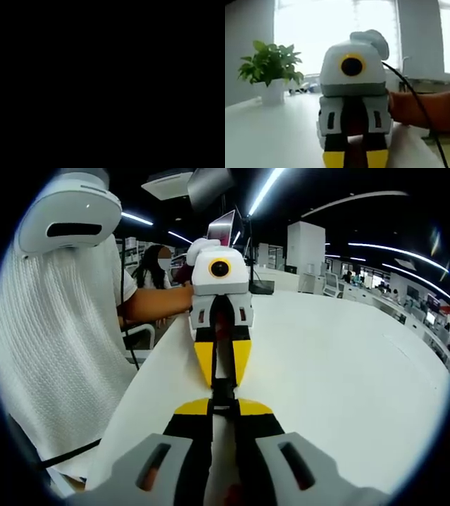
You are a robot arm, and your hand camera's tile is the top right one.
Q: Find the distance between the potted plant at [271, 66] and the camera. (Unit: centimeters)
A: 83.9 centimeters.
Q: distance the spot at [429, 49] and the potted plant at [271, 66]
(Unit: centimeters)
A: 207.8 centimeters.
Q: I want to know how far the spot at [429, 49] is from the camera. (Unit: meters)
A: 2.137 meters.
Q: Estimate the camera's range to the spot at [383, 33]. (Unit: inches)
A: 90.5 inches.
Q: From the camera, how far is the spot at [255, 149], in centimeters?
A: 27.3 centimeters.
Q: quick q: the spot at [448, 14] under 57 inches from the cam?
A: No.
